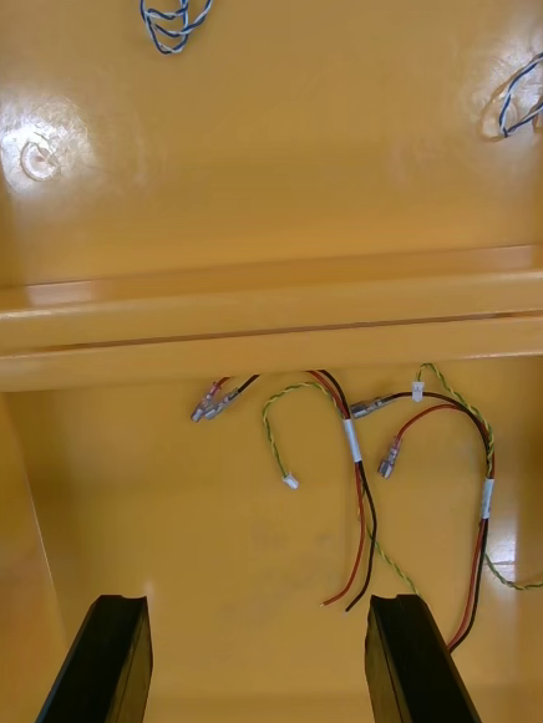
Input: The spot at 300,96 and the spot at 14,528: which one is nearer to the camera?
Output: The spot at 300,96.
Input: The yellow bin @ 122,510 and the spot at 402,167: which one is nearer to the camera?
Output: The spot at 402,167.
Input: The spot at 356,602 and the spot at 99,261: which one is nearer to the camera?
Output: The spot at 99,261.
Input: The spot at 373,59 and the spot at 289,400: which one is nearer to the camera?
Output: The spot at 373,59.
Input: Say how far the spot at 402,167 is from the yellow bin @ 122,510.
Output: 8.9 inches.
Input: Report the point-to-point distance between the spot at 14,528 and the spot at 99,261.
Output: 5.9 inches.
